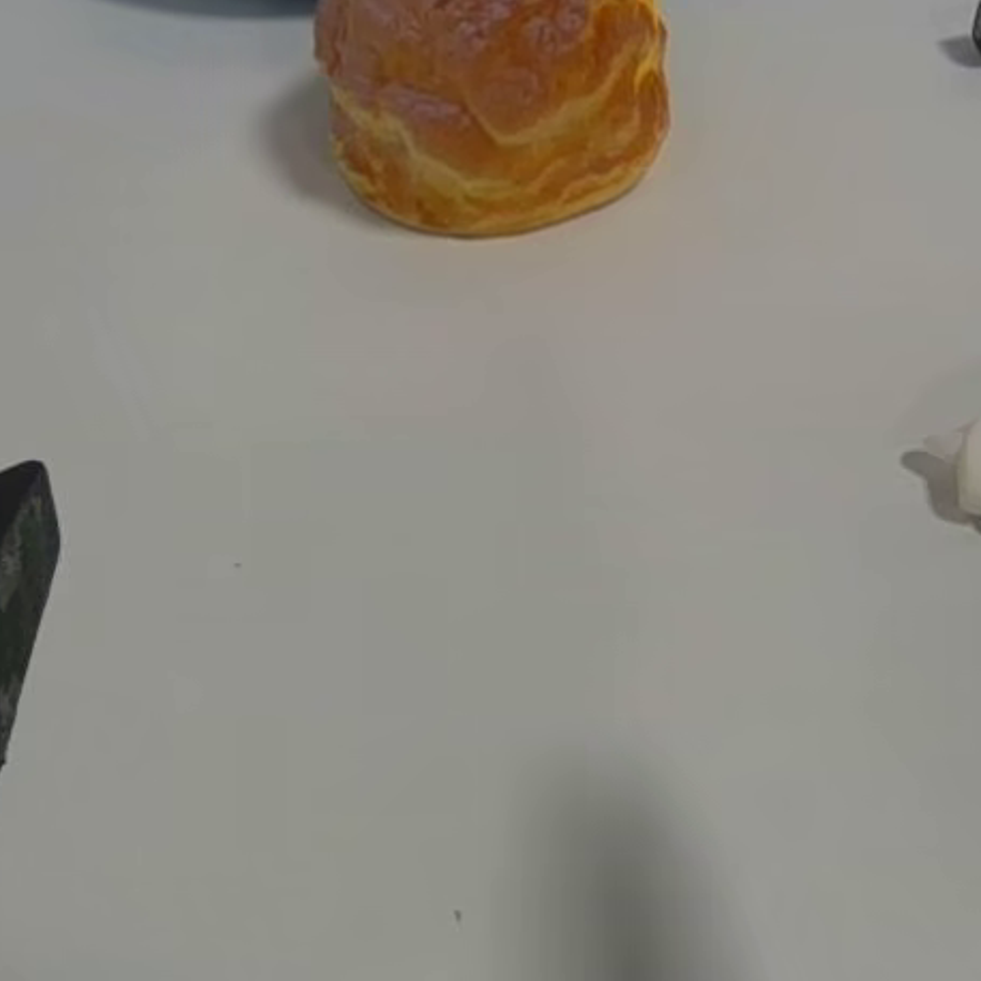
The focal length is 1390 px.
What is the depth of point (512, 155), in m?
0.270
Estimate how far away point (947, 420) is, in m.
0.244
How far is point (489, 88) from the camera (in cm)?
26.1
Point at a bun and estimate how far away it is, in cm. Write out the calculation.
Position in the image: (491, 31)
Edge pixels: (328, 80), (663, 22)
Apparent span = sqrt((663 - 328)^2 + (80 - 22)^2) = 340 px
Actual span ≈ 6.8 cm
Depth = focal length * actual span / apparent span = 1390 * 6.8 / 340 = 27.8 cm
